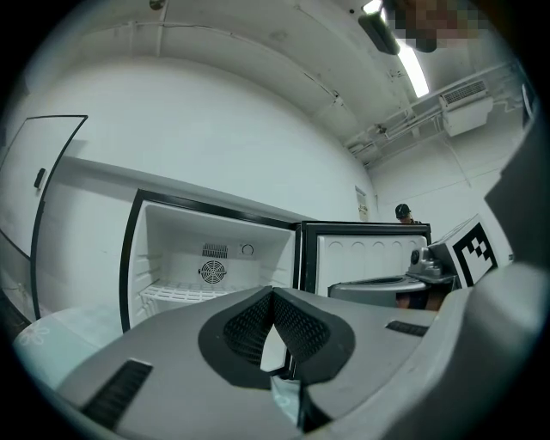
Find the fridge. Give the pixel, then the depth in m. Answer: <215, 259>, 0.421m
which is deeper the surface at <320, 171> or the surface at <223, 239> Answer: The surface at <320, 171>, it's more distant.
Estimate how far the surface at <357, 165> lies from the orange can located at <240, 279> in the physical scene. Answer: This image doesn't seem to have an orange can in it.
